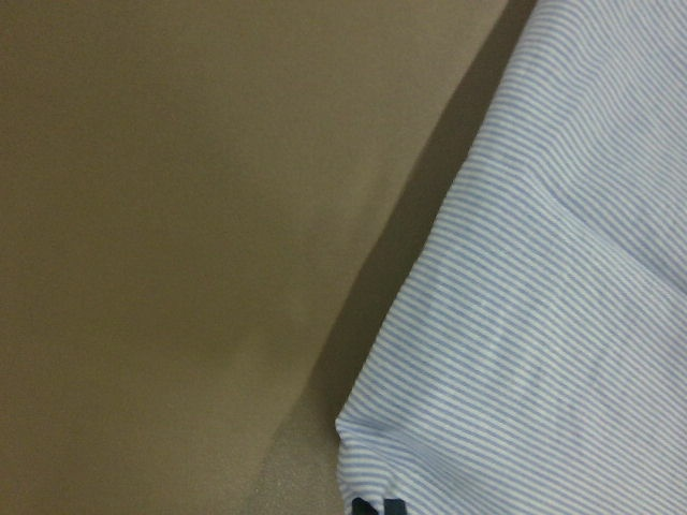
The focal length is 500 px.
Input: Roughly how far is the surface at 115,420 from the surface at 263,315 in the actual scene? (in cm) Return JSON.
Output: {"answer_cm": 5.5}
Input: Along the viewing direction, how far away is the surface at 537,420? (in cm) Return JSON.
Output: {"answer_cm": 16.6}
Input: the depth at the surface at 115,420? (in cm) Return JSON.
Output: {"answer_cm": 15.4}
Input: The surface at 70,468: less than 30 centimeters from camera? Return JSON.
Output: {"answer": true}
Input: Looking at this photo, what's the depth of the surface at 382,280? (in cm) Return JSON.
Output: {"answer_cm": 17.2}
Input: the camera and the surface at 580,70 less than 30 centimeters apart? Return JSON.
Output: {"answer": true}
